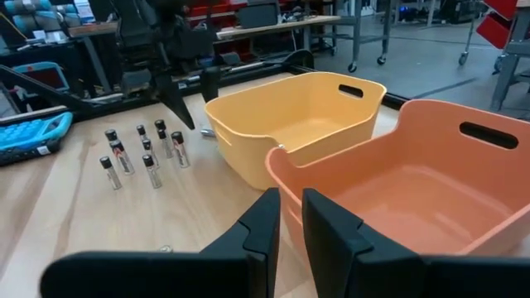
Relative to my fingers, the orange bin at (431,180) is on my right.
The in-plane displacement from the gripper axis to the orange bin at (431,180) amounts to 16.3 cm right and 7.3 cm down.
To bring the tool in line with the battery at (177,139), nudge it left.
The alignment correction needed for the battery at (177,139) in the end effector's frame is 12.5 cm left and 5.2 cm down.
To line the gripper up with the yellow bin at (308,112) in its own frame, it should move 5.6 cm right and 3.8 cm down.
